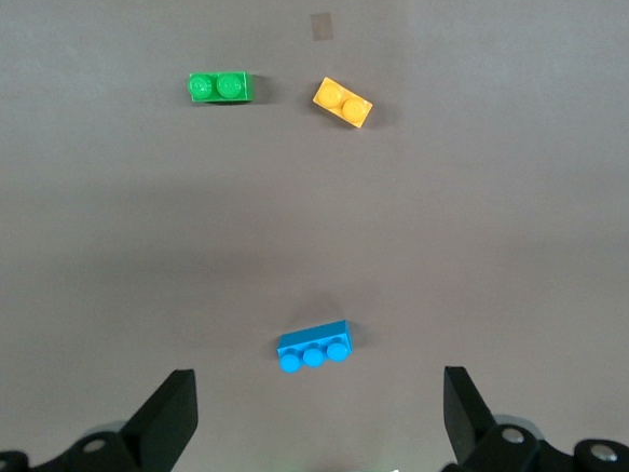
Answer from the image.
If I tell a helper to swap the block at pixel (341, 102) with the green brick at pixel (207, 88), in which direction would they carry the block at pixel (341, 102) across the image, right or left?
Left.
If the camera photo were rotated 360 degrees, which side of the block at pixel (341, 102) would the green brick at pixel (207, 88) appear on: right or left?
Left.
